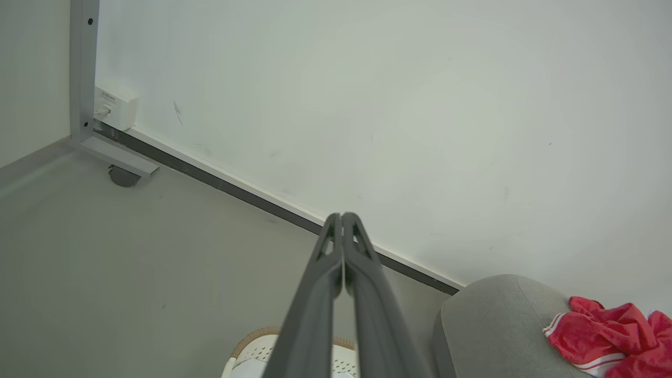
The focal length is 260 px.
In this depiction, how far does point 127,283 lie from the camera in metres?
0.471

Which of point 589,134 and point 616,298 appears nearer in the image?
point 589,134

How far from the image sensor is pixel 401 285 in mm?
869

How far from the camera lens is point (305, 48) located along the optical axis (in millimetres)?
552

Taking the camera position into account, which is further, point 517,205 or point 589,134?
point 517,205

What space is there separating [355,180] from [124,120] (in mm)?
617

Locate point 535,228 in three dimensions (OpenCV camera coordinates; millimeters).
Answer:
(622, 85, 785)

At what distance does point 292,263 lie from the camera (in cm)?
70.8

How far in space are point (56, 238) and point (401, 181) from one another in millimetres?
774

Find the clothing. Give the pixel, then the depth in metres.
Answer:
[614, 336], 0.399 metres

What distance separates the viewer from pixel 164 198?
0.648m

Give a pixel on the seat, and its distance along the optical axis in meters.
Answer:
[493, 325], 0.547 meters

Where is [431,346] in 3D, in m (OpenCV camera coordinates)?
(0.275, 0.422, 0.732)

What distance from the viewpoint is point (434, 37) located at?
0.528 metres

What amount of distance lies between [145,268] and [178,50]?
0.486 metres

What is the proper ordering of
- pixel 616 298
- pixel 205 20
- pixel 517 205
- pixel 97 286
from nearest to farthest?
pixel 97 286 < pixel 205 20 < pixel 517 205 < pixel 616 298

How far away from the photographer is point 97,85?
57.5cm

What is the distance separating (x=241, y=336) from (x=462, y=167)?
67.0 centimetres

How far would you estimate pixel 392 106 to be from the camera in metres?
0.612
